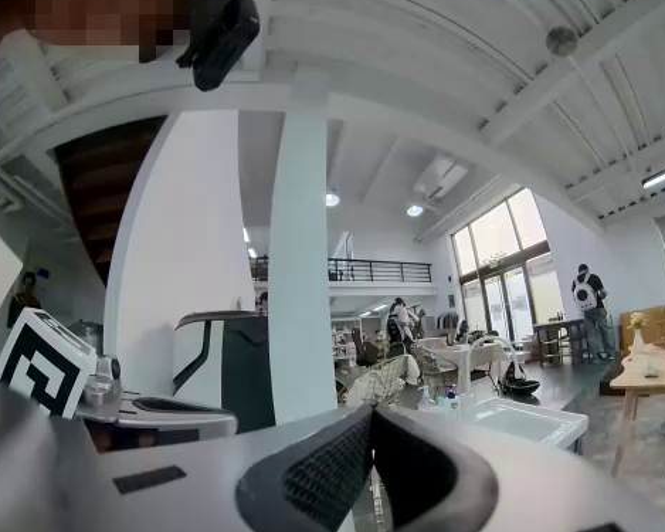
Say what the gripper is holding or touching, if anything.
Nothing, as far as can be seen.

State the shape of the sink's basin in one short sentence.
The sink's basin is rectangular.

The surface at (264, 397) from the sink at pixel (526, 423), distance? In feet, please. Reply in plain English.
Roughly 4.0 feet.

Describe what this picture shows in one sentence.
A wide-angle view from a gripper shows a bright, high-ceilinged indoor space with a white sink, tables, chairs, a few people, tall windows and a railed upper level.

